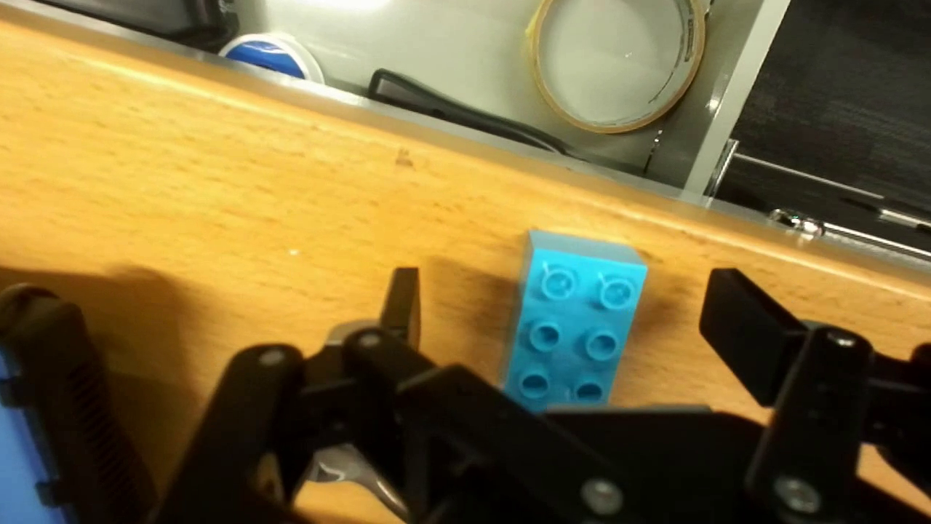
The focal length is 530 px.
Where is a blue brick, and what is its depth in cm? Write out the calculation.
Position in the image: (575, 328)
Endpoints: (514, 316), (627, 336)
Size in the image = sqrt((627 - 514)**2 + (336 - 316)**2) = 115 px
True size ~ 3.6 cm
Distance from the camera = focal length * true size / size in the image = 530 * 3.6 / 115 = 16.6 cm
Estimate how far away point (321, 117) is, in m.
0.166
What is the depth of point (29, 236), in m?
0.183
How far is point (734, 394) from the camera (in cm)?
19.8
